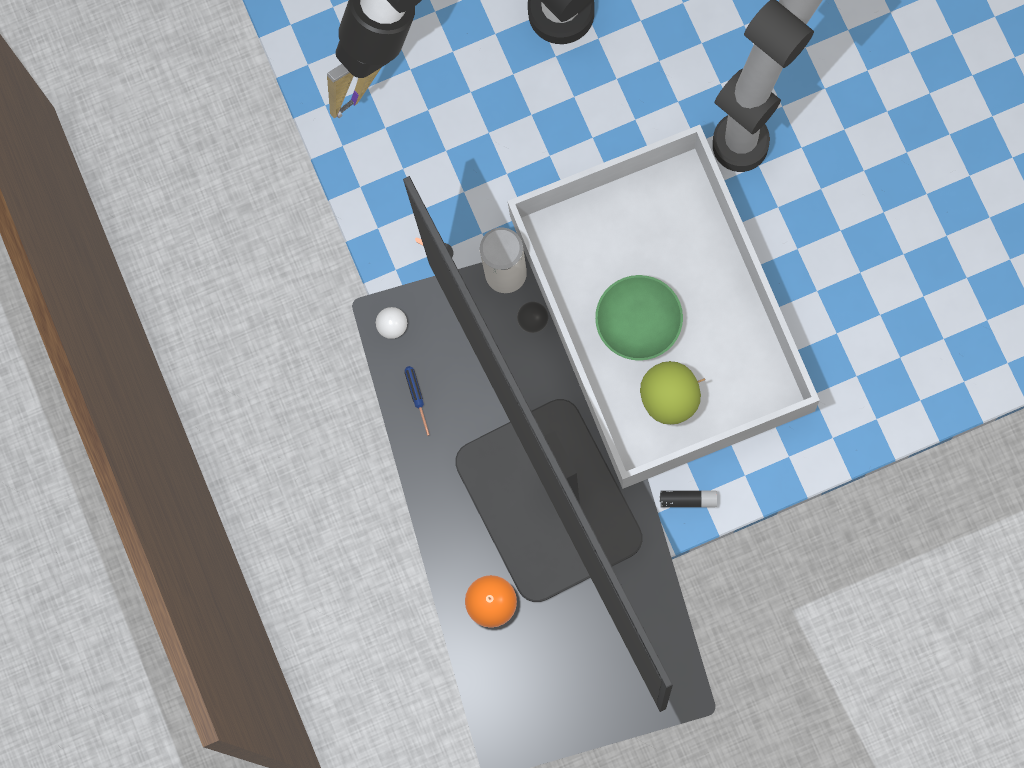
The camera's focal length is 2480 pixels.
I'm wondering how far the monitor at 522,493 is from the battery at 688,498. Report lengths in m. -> 0.21 m
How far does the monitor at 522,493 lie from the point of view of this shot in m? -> 3.09 m
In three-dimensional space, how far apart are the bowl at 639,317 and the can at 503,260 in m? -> 0.21 m
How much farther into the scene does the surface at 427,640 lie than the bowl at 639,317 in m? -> 0.79 m
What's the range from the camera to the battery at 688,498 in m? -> 3.07 m
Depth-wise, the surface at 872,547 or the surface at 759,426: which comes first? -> The surface at 759,426
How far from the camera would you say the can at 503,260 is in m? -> 3.02 m
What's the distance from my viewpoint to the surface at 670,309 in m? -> 3.12 m
